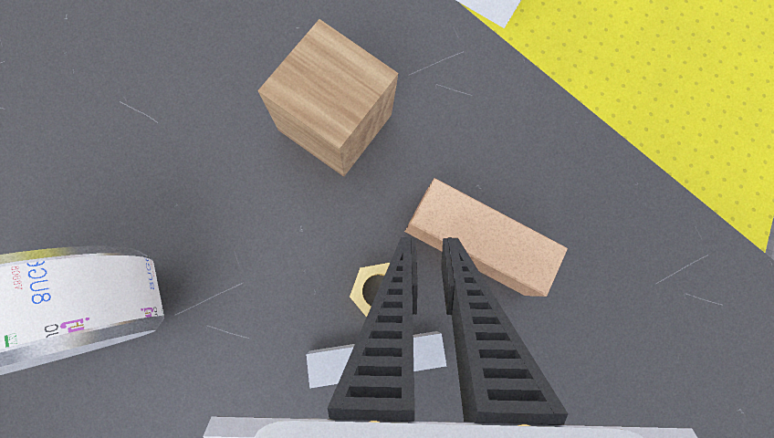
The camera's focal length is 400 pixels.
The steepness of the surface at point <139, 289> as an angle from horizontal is 83°.
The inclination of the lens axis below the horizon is 79°.
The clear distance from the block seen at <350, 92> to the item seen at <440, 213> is 1.6 in.
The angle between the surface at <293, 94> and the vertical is 90°.
